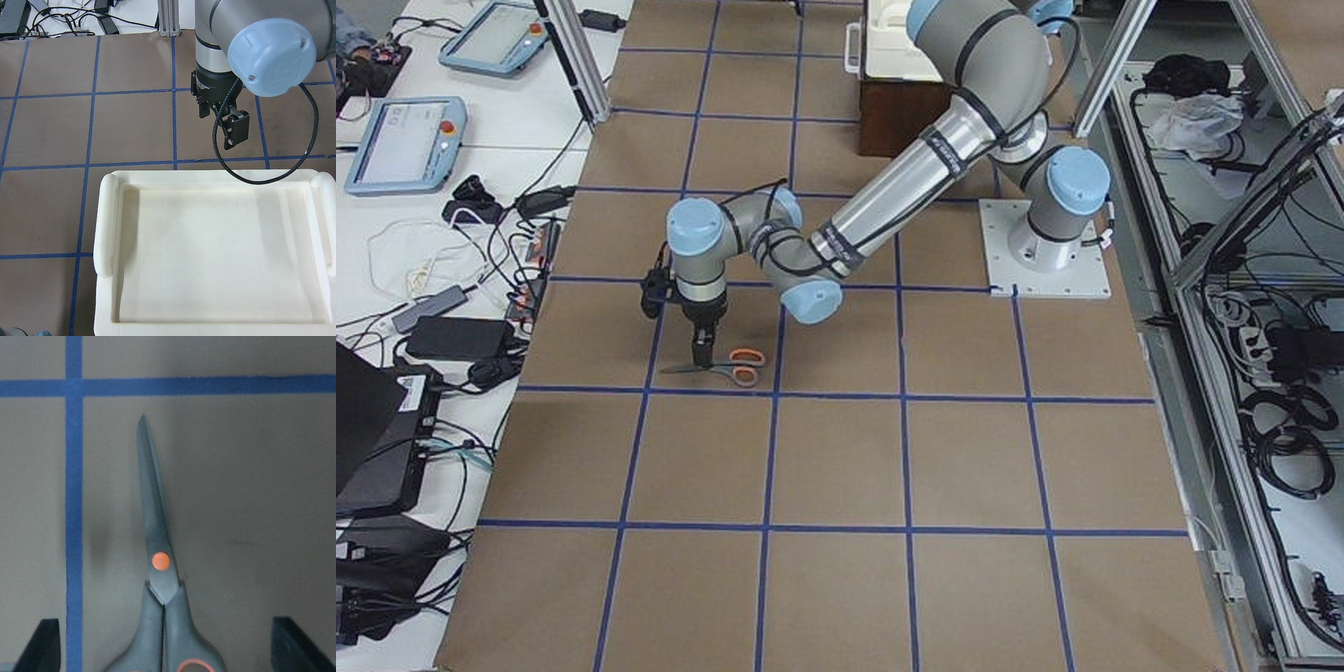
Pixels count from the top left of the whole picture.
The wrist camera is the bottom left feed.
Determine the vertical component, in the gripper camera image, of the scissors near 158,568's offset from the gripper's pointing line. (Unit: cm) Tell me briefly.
Estimate: 1.6 centimetres up.
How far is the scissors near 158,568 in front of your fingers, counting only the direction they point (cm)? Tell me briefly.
3.5 centimetres along the approach axis.
